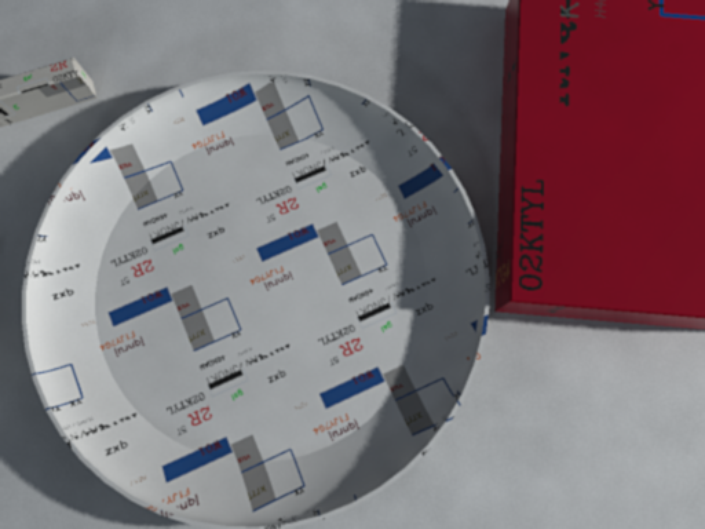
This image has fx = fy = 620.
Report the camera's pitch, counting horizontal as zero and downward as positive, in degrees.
77
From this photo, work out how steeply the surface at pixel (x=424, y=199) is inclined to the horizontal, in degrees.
24
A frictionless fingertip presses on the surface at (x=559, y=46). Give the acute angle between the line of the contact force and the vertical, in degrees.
0
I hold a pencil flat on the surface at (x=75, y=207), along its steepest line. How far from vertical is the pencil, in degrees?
56
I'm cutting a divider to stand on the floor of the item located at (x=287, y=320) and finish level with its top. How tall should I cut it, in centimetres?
1.5
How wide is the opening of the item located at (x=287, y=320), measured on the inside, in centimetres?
18.4
